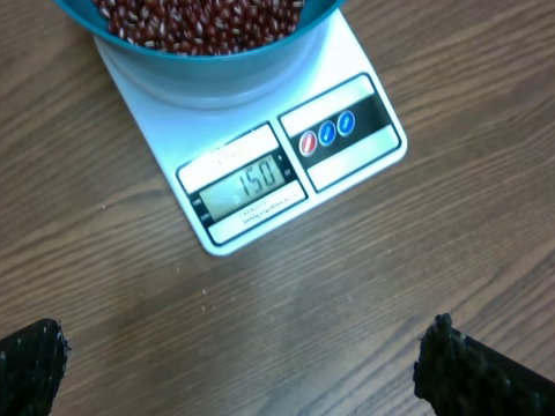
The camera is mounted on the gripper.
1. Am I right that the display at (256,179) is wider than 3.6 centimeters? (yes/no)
no
